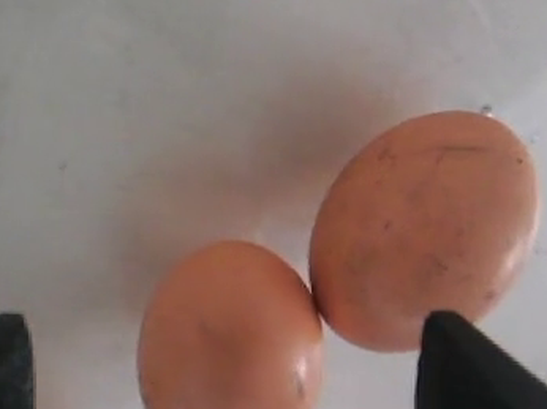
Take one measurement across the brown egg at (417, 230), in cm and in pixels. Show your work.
Actual span ≈ 4.9 cm
Endpoints: (311, 280), (535, 177)
Span in the image = √((535 − 311)² + (280 − 177)²) = 247 px
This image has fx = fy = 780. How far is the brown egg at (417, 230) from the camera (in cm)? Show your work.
Distance from the camera = focal length × actual span / span in the image = 780 × 4.9 / 247 = 15.5 cm
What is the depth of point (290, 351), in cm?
15.5
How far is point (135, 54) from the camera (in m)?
0.162
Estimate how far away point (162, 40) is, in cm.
16.2
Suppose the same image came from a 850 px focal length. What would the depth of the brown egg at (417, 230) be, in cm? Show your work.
Distance from the camera = focal length × actual span / span in the image = 850 × 4.9 / 247 = 16.9 cm
